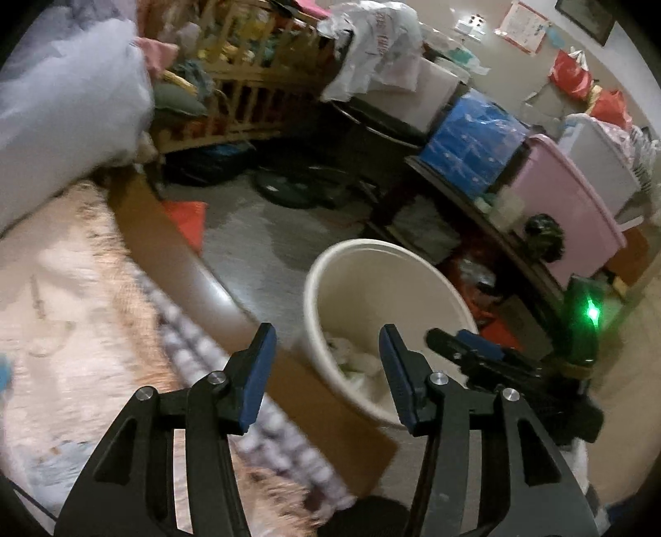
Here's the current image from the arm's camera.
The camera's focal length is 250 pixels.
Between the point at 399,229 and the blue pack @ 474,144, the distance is 47.4 cm.
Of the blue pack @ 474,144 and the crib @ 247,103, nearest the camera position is the blue pack.
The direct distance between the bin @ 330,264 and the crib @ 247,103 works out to 91.3 cm.
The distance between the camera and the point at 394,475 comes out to 51.9 cm.
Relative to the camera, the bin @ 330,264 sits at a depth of 32.0 cm.
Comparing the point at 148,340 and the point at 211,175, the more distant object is the point at 211,175.
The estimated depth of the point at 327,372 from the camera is 21.5 cm.
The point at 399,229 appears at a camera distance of 103.0 cm.
